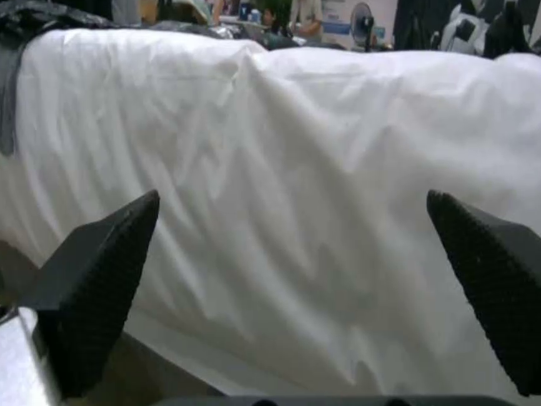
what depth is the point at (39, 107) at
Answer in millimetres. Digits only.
402

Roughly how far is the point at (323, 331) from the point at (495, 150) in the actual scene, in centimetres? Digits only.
16.9

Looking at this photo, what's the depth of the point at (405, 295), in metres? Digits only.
0.237

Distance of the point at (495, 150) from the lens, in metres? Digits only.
0.216

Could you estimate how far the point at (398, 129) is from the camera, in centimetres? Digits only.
24.0

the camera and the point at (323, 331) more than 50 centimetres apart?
No.

